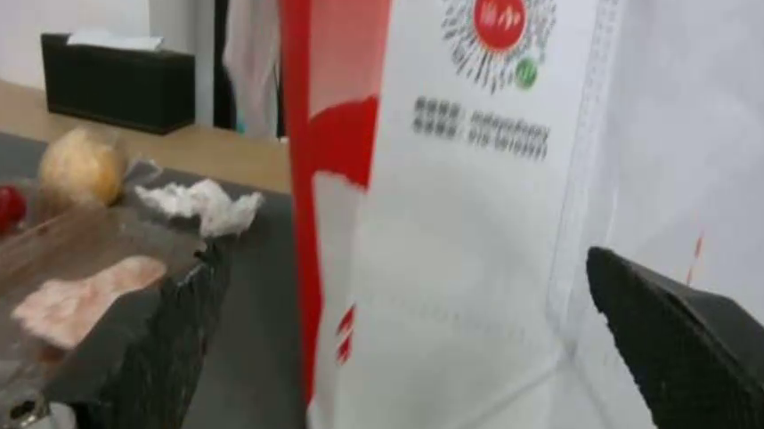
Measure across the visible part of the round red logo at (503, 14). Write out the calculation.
Real size ~ 2.0 cm
Opposite edges: (474, 12), (525, 16)
Size in pixels = sqrt((525 - 474)**2 + (16 - 12)**2) = 51 px
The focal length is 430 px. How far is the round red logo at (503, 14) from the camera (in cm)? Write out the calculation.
Depth = focal length * real size / size in pixels = 430 * 2.0 / 51 = 16.9 cm
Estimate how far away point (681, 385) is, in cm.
8.7
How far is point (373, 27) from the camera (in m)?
0.180
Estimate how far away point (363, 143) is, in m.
0.193
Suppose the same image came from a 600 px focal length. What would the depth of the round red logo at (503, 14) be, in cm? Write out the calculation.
Depth = focal length * real size / size in pixels = 600 * 2.0 / 51 = 23.5 cm
